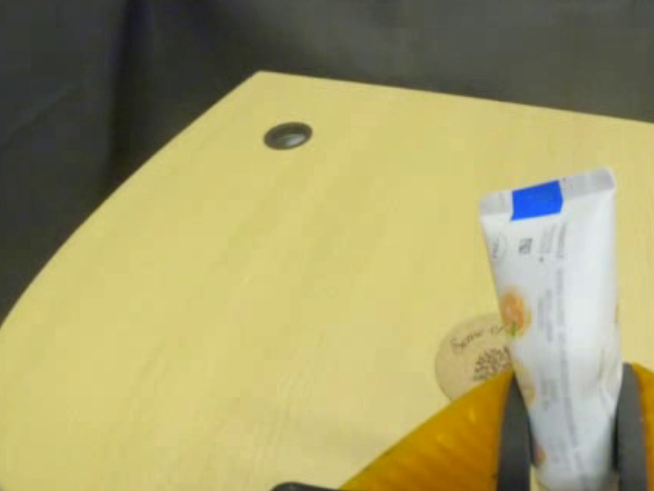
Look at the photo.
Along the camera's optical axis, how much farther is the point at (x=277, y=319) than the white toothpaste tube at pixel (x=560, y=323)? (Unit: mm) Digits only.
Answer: 326
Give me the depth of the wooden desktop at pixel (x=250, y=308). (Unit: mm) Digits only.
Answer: 442
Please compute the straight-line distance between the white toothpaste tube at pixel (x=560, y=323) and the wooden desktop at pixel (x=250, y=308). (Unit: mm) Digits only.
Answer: 363
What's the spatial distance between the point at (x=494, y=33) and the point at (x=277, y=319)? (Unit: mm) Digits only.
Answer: 581
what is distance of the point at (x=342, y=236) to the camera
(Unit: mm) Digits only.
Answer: 489
